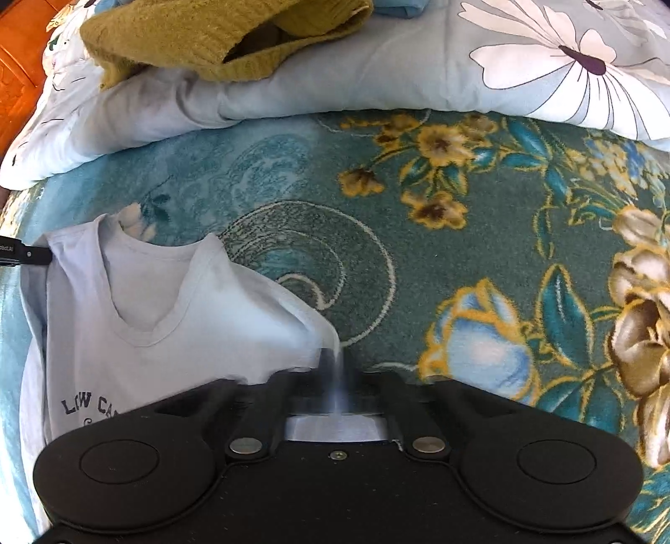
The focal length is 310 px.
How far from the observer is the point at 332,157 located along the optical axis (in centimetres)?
21.6

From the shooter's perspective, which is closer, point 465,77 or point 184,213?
point 465,77

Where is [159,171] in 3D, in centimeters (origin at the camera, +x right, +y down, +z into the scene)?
(-18.2, -11.1, 26.1)

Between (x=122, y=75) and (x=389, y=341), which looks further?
(x=122, y=75)

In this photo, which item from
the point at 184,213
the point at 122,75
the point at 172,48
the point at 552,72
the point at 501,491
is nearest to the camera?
the point at 501,491

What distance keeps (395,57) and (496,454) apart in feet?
0.75

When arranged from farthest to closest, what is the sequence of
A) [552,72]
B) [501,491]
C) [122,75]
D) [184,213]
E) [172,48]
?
[122,75] > [184,213] > [172,48] > [552,72] > [501,491]

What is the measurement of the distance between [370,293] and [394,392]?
9.9 centimetres

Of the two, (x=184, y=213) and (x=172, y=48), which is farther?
(x=184, y=213)

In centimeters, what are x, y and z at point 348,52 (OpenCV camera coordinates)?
(0.5, -17.1, 18.7)

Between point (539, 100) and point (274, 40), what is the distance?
7.99 inches

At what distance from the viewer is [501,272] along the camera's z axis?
165mm

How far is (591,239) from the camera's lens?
0.16 m

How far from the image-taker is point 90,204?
0.909ft

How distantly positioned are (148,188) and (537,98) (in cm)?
34.0

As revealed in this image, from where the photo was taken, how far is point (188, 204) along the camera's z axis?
23.4 centimetres

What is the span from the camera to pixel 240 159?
23.7 cm

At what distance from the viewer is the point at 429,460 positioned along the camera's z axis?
5.2cm

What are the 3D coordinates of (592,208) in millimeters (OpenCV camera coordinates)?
(177, -52, 163)

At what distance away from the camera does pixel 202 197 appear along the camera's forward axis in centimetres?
23.2

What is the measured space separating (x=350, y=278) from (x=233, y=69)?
7.23 inches

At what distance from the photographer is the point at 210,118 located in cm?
23.9

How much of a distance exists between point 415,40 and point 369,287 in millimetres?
182
